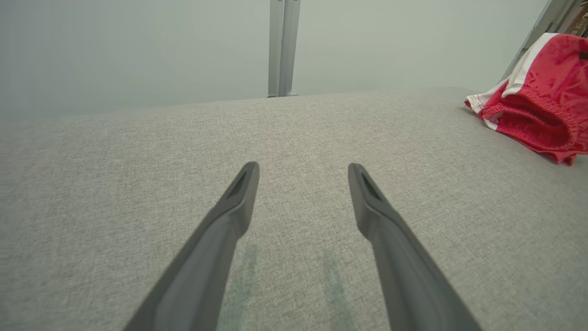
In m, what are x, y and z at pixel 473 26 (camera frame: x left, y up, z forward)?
(-0.638, 0.468, 0.763)

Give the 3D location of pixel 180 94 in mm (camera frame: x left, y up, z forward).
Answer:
(278, 159, 549)

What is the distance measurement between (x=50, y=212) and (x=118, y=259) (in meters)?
0.067

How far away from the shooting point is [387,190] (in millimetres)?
189

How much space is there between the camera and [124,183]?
16.6 cm

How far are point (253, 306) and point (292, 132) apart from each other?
170 mm

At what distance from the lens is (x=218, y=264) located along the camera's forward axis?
6.5cm

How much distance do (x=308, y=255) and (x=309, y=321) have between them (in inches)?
1.34

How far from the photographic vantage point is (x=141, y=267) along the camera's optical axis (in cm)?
12.1

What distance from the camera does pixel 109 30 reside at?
0.424 metres

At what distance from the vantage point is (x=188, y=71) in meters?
0.524

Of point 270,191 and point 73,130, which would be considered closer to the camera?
point 270,191

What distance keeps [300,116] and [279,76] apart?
38.8cm

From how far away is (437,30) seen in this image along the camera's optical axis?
71.8cm

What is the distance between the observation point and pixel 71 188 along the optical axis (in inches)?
6.15

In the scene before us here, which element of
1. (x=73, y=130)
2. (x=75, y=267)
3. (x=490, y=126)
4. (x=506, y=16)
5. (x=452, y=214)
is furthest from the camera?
(x=506, y=16)

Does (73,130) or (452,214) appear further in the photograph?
(73,130)

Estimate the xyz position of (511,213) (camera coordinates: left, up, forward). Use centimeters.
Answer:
(-18.8, -4.7, 18.6)

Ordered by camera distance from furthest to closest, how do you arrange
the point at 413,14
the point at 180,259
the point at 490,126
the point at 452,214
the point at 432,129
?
the point at 413,14
the point at 490,126
the point at 432,129
the point at 452,214
the point at 180,259

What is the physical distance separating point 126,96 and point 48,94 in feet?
0.475

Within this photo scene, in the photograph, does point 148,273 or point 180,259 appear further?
point 148,273

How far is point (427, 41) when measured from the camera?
0.733m

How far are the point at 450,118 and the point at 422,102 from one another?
0.062 meters
